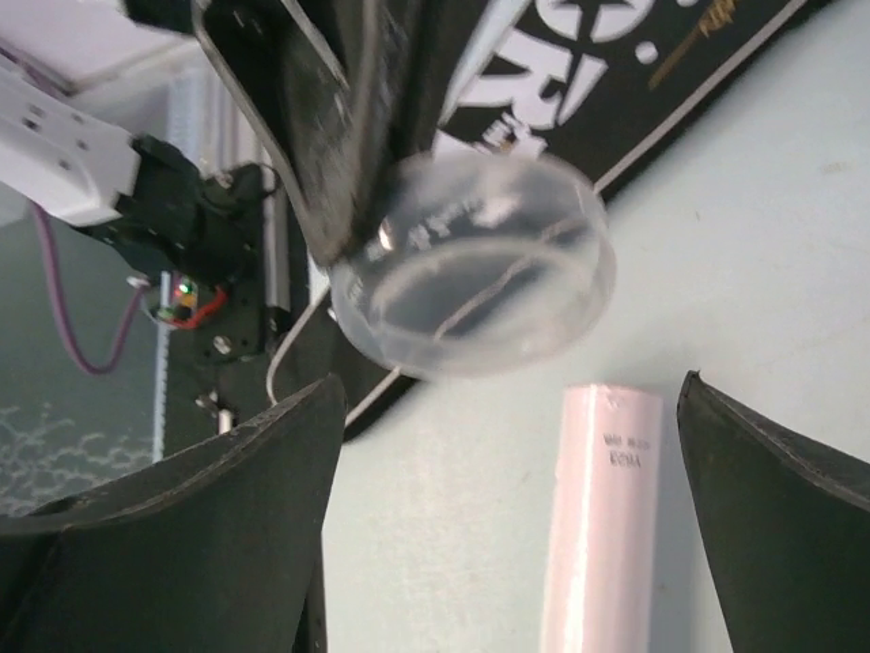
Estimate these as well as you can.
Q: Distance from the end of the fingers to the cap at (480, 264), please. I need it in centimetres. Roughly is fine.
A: 5
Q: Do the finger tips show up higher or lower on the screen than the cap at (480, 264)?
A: lower
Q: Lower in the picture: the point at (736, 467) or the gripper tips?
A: the point at (736, 467)
